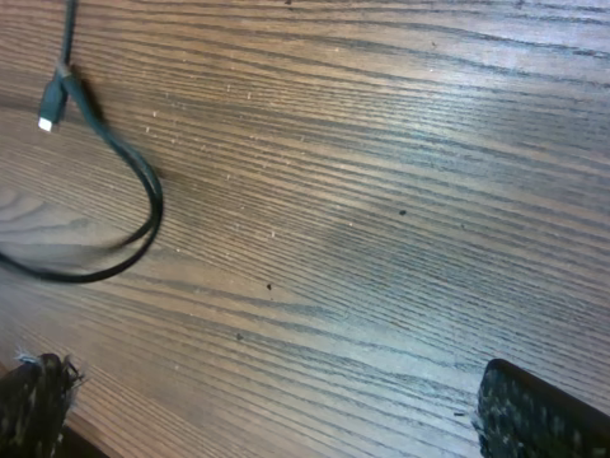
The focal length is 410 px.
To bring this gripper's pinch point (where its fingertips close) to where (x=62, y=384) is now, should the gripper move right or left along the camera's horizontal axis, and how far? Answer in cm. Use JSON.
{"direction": "left", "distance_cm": 4.7}

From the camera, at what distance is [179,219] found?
0.783ft

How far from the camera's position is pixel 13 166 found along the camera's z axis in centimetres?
30.3

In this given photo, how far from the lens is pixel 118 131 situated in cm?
24.5

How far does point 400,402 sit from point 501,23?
0.550ft

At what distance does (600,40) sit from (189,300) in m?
0.227

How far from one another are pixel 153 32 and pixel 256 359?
0.191m

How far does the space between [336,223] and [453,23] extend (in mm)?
93

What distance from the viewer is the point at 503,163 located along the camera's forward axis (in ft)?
0.526

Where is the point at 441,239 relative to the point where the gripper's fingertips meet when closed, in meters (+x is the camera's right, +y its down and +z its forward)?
(0.063, -0.030, 0.082)

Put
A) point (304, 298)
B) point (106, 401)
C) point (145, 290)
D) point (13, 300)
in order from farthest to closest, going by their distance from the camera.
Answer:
1. point (13, 300)
2. point (106, 401)
3. point (145, 290)
4. point (304, 298)

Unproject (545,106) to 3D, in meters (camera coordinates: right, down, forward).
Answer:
(0.085, -0.044, 0.151)

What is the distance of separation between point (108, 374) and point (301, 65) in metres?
0.267

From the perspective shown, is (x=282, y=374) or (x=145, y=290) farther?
(x=145, y=290)

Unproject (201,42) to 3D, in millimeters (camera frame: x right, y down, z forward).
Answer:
(-53, -95, 206)

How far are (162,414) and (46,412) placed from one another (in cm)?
23.5

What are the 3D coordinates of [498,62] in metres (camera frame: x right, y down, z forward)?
(0.071, -0.061, 0.154)

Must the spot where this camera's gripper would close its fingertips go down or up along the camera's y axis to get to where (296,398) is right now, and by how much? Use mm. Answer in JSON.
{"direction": "down", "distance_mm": 60}

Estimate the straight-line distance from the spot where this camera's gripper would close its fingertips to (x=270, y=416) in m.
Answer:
0.167

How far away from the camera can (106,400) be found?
0.316 m

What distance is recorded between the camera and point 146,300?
268mm

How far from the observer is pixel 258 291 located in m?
0.225

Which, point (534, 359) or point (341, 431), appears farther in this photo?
point (341, 431)

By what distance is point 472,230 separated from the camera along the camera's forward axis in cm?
17.1

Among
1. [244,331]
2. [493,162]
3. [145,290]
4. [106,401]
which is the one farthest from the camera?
[106,401]

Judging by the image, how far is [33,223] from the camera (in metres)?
0.307

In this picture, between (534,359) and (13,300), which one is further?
(13,300)
